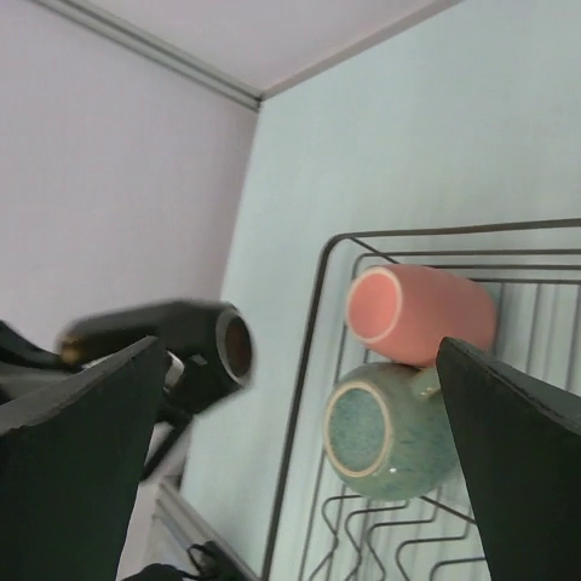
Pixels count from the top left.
What sign is the pink mug's horizontal offset from centre if leftward counts as positive, positive or negative?
negative
Without any mirroring error, which side of the gripper does the green speckled cup show up on in the camera image, right or left?
right
Would the green speckled cup sit on the right once the photo is rotated through 180 degrees?
no
Turned upside down, would this picture show the pink mug on the gripper's right?
no
Measuring in pixels up from the bottom edge of the photo, is the green speckled cup at a lesser height than the pink mug?
yes
